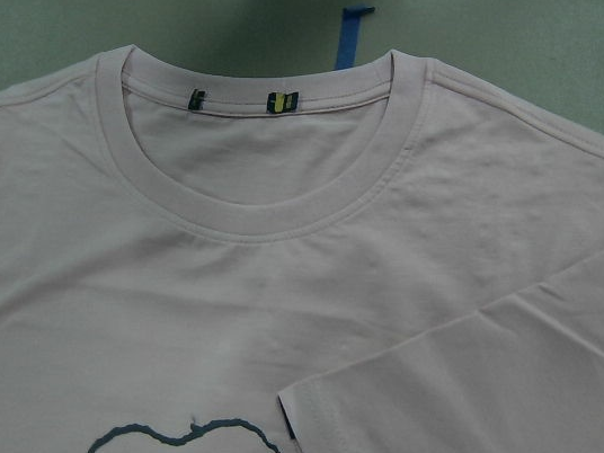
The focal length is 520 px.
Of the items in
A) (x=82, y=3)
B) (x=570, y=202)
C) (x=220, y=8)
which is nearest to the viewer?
(x=570, y=202)

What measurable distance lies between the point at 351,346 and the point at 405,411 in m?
0.037

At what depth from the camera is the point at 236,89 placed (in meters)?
0.292

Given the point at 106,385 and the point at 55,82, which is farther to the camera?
the point at 55,82

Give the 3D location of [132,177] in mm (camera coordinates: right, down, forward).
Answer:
(-94, -27, 289)

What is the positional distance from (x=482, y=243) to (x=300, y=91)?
125 mm

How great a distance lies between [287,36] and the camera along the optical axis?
296 millimetres

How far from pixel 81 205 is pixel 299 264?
0.129m

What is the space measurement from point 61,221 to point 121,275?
5.1cm

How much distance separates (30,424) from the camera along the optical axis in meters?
0.261

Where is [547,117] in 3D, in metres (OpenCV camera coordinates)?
(0.121, -0.054, 0.256)

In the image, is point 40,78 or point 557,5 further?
point 40,78

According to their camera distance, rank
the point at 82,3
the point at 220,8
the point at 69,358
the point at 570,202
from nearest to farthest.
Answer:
1. the point at 570,202
2. the point at 69,358
3. the point at 220,8
4. the point at 82,3

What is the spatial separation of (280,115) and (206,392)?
14.7 centimetres

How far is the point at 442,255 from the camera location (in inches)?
9.71

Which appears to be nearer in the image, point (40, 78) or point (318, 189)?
point (318, 189)

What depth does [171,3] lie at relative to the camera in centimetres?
31.8

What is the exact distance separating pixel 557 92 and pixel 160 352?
23.5 centimetres

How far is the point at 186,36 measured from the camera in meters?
0.309

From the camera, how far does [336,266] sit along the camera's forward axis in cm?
25.5

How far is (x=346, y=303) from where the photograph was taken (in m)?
0.249

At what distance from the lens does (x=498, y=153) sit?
0.837 feet

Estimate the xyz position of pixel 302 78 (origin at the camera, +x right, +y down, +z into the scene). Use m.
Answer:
(0.000, -0.082, 0.286)
